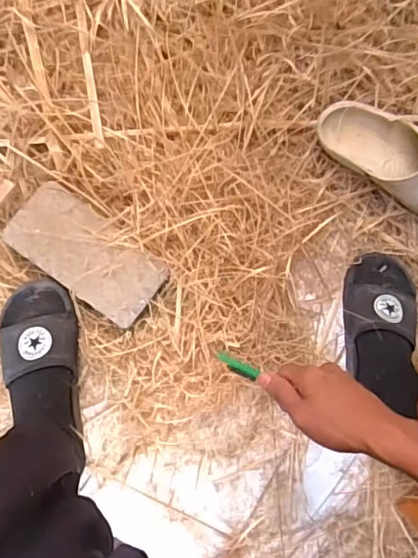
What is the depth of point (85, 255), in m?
0.672
